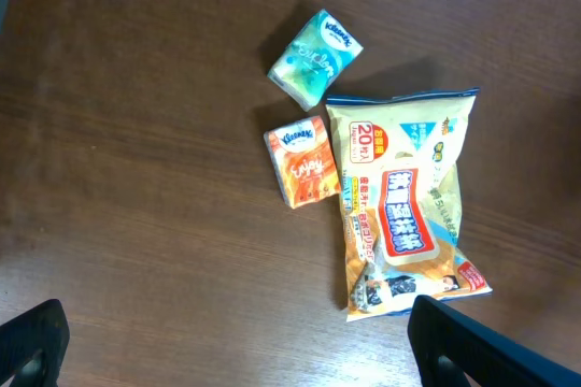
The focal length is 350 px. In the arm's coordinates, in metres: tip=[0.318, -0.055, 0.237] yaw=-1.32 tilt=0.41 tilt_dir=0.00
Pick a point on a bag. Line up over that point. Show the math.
Bag: pixel (398, 134)
Where the gripper would land: (212, 214)
Gap right in the picture: about 0.168 m
Gap up in the picture: about 0.077 m
Picture right, in the arm's axes = (cos(yaw), sin(yaw)) = (cos(-1.32), sin(-1.32)) = (0.248, -0.969)
Picture up, in the arm's axes = (-sin(yaw), cos(yaw)) = (0.969, 0.248)
Move = gap right * picture right + gap up * picture up = 0.168 * (0.248, -0.969) + 0.077 * (0.969, 0.248) = (0.116, -0.144) m
New position = tip + move = (0.318, -0.055) + (0.116, -0.144) = (0.434, -0.199) m
Length of the move = sqrt(0.116^2 + (-0.144)^2) = 0.185 m
Lined up before moving (within 0.02 m)? 0.185 >= 0.02, so no
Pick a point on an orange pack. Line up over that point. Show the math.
Orange pack: pixel (298, 144)
Where the gripper would land: (212, 214)
Gap right in the picture: about 0.075 m
Gap up in the picture: about 0.066 m
Picture right, in the arm's axes = (cos(yaw), sin(yaw)) = (cos(-1.32), sin(-1.32)) = (0.248, -0.969)
Picture up, in the arm's axes = (-sin(yaw), cos(yaw)) = (0.969, 0.248)
Move = gap right * picture right + gap up * picture up = 0.075 * (0.248, -0.969) + 0.066 * (0.969, 0.248) = (0.083, -0.056) m
New position = tip + move = (0.318, -0.055) + (0.083, -0.056) = (0.401, -0.111) m
Length of the move = sqrt(0.083^2 + (-0.056)^2) = 0.100 m
Lined up before moving (within 0.02 m)? 0.100 >= 0.02, so no
